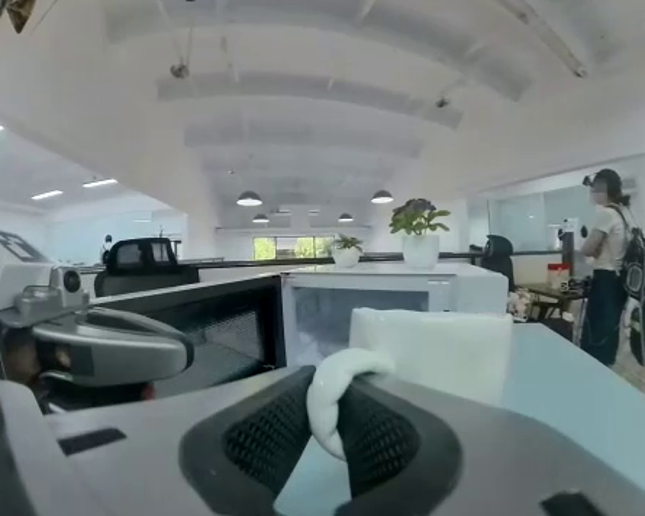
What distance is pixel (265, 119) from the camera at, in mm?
Maybe 3751 millimetres.

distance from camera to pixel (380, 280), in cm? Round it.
Close to 38 centimetres.

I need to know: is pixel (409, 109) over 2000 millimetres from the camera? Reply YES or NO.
YES.

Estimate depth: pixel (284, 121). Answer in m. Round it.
Around 3.84 metres.

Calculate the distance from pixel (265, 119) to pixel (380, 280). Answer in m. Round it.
4.49 metres

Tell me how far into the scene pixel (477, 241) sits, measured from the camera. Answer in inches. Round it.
Its depth is about 167 inches.

